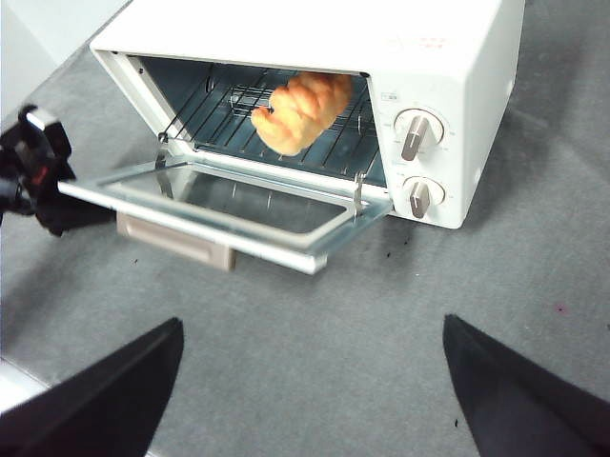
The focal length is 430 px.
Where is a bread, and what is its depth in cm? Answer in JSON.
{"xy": [300, 109], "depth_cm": 37.7}
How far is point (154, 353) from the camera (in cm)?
10.3
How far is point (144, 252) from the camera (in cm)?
52.1
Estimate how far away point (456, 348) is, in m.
0.110
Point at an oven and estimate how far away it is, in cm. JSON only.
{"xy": [448, 57], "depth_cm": 27.7}
